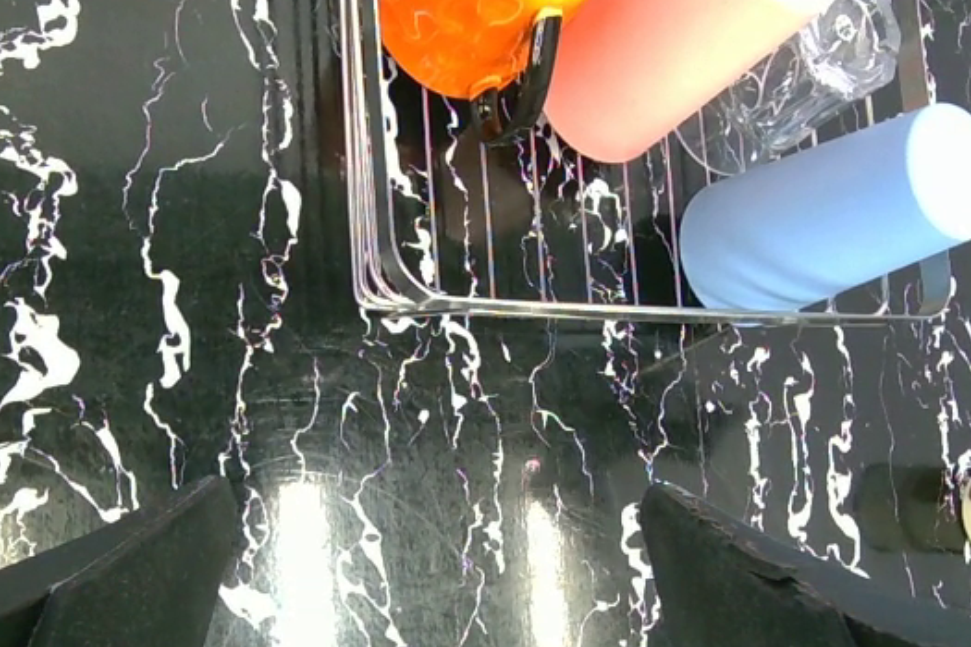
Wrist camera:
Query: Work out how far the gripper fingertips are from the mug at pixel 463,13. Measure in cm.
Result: 23.8
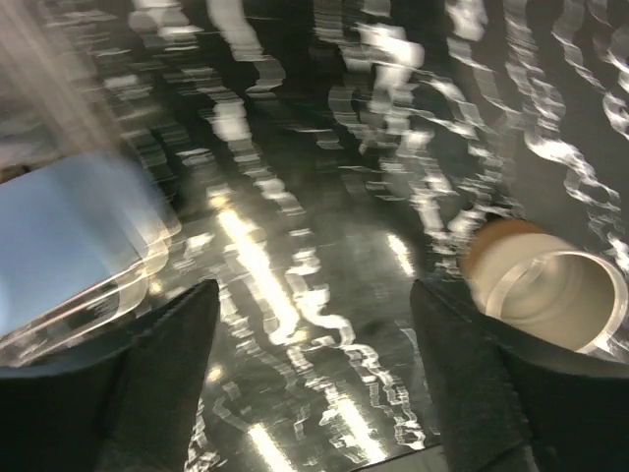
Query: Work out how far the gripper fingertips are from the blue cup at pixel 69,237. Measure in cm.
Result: 14.8
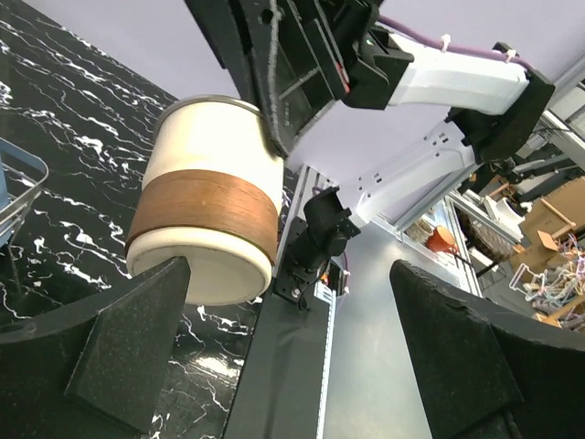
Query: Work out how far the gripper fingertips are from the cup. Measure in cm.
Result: 4.1
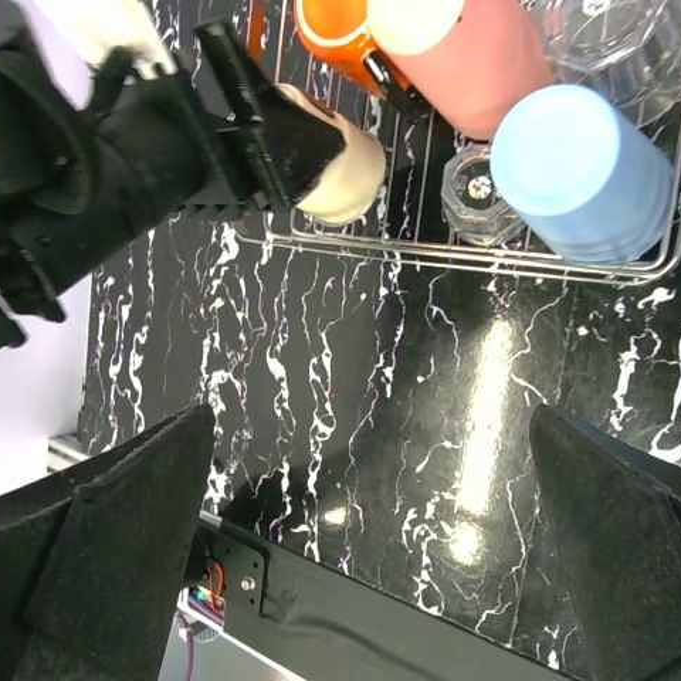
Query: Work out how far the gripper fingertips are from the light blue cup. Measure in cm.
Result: 16.9
